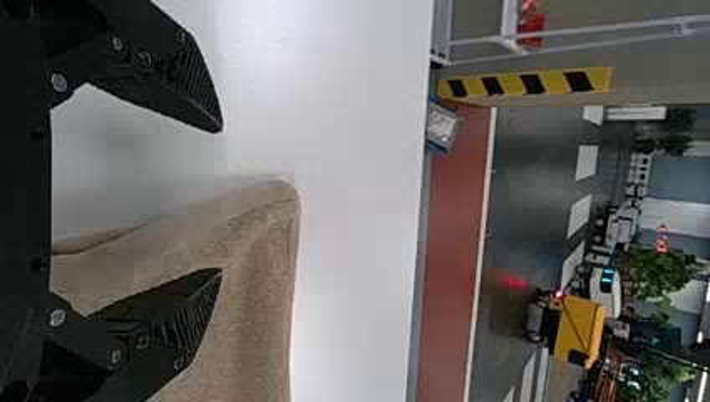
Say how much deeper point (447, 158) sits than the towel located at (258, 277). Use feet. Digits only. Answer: 6.5
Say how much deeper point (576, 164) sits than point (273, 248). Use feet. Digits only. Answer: 17.4
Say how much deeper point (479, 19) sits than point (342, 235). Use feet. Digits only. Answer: 4.8
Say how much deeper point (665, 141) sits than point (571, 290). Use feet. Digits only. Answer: 16.8
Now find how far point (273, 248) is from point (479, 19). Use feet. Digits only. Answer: 6.3
